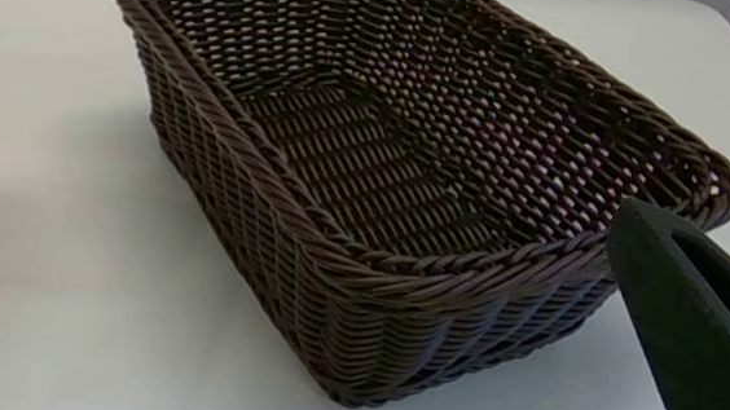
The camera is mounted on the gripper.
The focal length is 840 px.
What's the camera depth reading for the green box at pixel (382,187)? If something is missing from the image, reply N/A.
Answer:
N/A
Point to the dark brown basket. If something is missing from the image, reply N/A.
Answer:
(401,145)
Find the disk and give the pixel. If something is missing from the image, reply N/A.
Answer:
N/A
